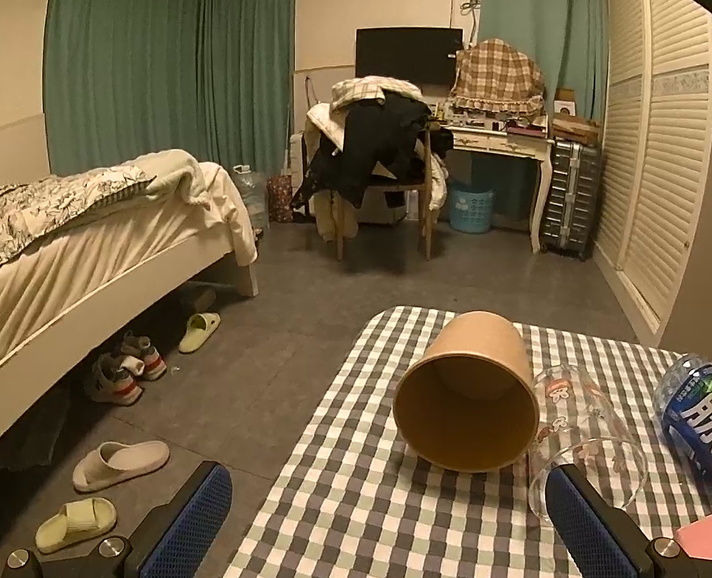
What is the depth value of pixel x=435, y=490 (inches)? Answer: 8.2 inches, roughly.
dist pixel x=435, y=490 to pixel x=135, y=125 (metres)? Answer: Around 3.288 metres, point to point.
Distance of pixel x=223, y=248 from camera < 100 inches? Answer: yes
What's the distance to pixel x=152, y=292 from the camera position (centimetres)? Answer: Its depth is about 109.6 centimetres.
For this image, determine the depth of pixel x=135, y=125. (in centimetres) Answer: Its depth is about 251.5 centimetres.
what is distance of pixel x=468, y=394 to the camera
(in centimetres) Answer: It's 27.7 centimetres away.
